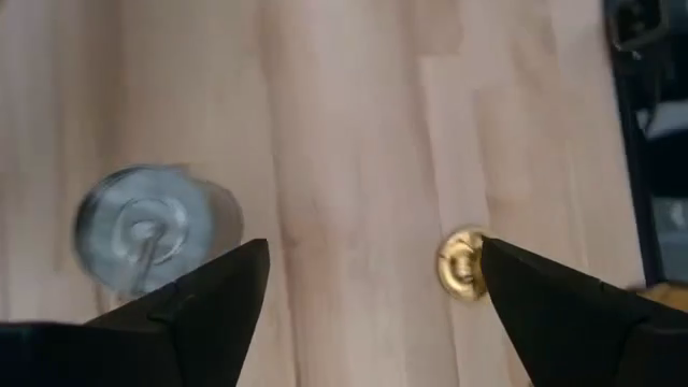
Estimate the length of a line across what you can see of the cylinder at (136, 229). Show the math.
Actual size ~ 11.1 cm
Endpoints: (78, 261), (220, 186)
Size in the image = sqrt((220 - 78)**2 + (261 - 186)**2) = 161 px
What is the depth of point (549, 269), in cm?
8.0
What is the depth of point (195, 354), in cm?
6.5
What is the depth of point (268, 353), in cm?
28.2
